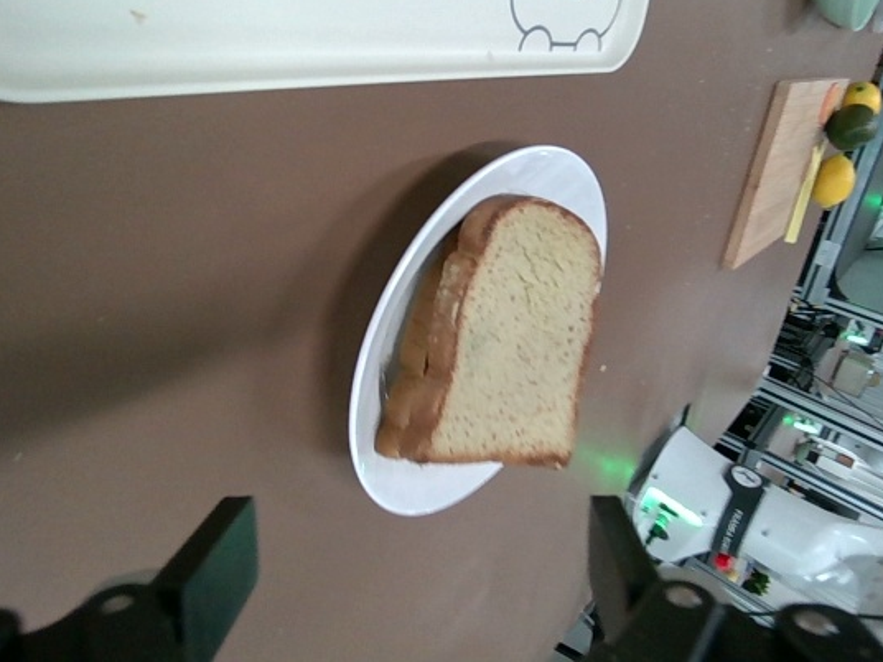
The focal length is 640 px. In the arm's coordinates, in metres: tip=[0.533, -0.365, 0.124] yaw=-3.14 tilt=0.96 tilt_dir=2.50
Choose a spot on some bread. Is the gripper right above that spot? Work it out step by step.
Bread: pixel (485, 389)
Where the gripper would land: (177, 324)
Offset right in the picture ≈ 0.114 m
Offset up in the picture ≈ -0.085 m
Picture right, in the arm's axes = (cos(yaw), sin(yaw)) = (cos(-3.14), sin(-3.14)) = (-1.000, -0.002)
Picture up, in the arm's axes = (-sin(yaw), cos(yaw)) = (0.002, -1.000)
Move = offset right × picture right + offset up × picture up = 0.114 × (-1.000, -0.002) + (-0.085) × (0.002, -1.000) = (-0.114, 0.085) m
Target = tip + move = (0.533, -0.365) + (-0.114, 0.085) = (0.419, -0.280) m
Length of the move = √((-0.114)² + 0.085²) = 0.142 m
Lined up (within 0.02 m)? 0.142 ≥ 0.02, so no
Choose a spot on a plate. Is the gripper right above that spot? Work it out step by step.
Plate: pixel (554, 175)
Where the gripper would land: (177, 324)
Offset right in the picture ≈ 0.210 m
Offset up in the picture ≈ -0.011 m, after correcting for the viewing angle (in raw pixels, the point is above the landing spot)
Picture right, in the arm's axes = (cos(yaw), sin(yaw)) = (cos(-3.14), sin(-3.14)) = (-1.000, -0.002)
Picture up, in the arm's axes = (-sin(yaw), cos(yaw)) = (0.002, -1.000)
Move = offset right × picture right + offset up × picture up = 0.210 × (-1.000, -0.002) + (-0.011) × (0.002, -1.000) = (-0.210, 0.011) m
Target = tip + move = (0.533, -0.365) + (-0.210, 0.011) = (0.323, -0.354) m
Length of the move = √((-0.210)² + 0.011²) = 0.210 m
Lined up (within 0.02 m)? 0.210 ≥ 0.02, so no
